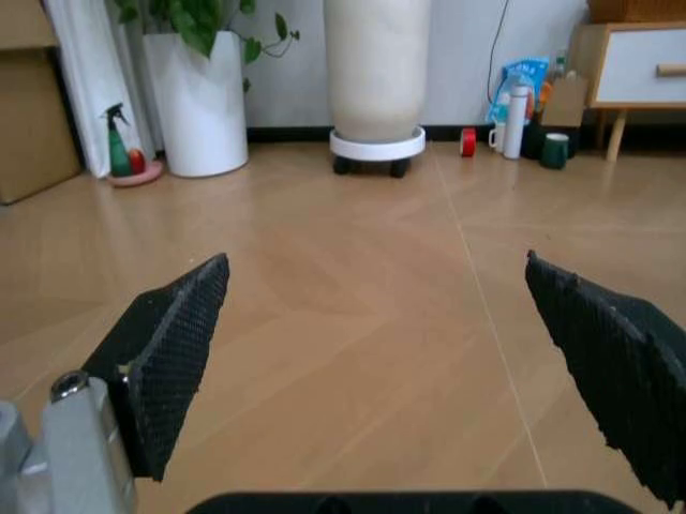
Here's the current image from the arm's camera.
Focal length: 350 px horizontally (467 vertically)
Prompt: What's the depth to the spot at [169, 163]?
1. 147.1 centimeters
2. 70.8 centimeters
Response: 1

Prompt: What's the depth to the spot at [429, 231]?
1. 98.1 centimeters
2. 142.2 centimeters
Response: 1

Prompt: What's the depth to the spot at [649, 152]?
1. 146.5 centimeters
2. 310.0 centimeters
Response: 1

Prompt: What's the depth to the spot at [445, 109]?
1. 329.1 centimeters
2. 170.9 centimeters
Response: 2

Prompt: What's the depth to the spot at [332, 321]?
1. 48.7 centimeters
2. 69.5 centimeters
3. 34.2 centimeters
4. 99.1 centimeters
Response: 2

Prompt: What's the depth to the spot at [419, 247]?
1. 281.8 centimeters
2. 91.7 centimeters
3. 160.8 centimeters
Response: 2

